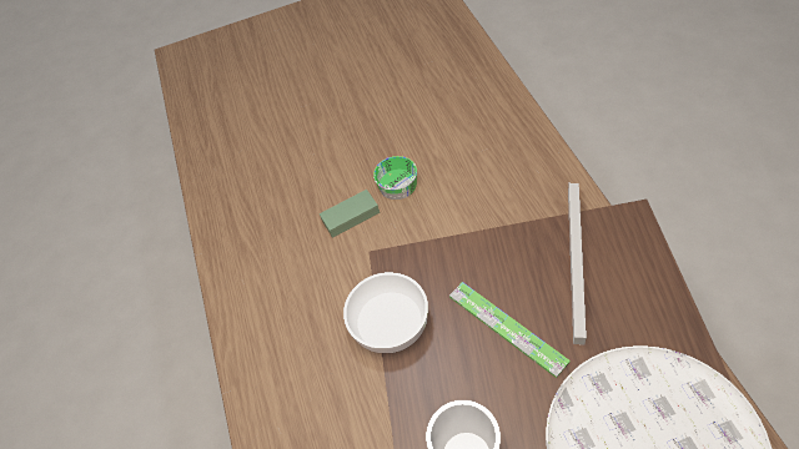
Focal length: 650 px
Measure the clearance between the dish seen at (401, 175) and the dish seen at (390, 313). Approximately 15.8 centimeters
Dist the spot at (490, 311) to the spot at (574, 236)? Approximately 16.8 centimeters
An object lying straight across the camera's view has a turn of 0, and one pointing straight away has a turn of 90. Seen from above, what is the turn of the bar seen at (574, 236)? Approximately 83°
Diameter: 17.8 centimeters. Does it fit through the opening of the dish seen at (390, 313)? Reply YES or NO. NO
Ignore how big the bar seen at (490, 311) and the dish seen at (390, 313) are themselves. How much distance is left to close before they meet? Approximately 3.9 centimeters
